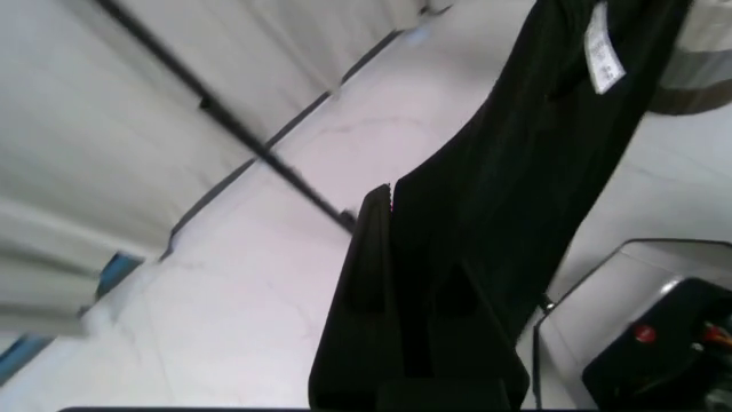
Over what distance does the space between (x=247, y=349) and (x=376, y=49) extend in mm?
1244

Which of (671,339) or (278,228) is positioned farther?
(278,228)

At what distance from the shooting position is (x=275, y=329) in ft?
3.919

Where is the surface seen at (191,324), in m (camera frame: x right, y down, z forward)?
(-0.617, 0.415, 1.317)

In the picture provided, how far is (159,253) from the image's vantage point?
1465 mm

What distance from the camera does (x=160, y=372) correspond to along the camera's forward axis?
50.27 inches

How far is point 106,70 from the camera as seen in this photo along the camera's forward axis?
3.557 feet

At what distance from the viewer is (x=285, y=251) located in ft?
4.292

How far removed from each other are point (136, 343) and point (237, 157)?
0.795 m

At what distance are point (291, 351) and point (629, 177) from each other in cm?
107.3

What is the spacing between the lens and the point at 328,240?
126.4 centimetres

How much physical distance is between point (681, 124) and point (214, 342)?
1525 mm

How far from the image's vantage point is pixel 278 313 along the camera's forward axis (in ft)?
3.988

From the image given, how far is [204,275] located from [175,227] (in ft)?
0.939

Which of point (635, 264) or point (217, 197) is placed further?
point (217, 197)

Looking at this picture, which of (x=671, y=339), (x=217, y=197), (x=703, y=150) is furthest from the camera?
(x=217, y=197)

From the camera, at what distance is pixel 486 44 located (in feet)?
4.501

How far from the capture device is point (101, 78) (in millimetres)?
1097

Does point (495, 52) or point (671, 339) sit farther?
point (495, 52)

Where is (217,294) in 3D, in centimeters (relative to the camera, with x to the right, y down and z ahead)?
(-52.8, 31.2, 133.3)

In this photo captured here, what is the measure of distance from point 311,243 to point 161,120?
2.203ft

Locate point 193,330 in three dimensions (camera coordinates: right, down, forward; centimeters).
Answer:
(-60.3, 43.1, 130.4)

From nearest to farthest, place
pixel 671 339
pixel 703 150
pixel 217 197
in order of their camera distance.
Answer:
pixel 671 339
pixel 703 150
pixel 217 197
